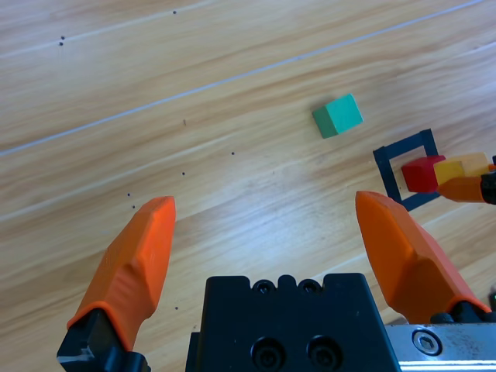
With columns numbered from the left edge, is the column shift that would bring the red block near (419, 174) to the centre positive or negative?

negative

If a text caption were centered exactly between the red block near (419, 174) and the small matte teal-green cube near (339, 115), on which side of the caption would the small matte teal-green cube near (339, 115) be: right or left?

left

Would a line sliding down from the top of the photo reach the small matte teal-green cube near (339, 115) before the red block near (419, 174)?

yes

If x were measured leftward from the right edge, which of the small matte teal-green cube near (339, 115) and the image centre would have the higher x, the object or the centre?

the centre

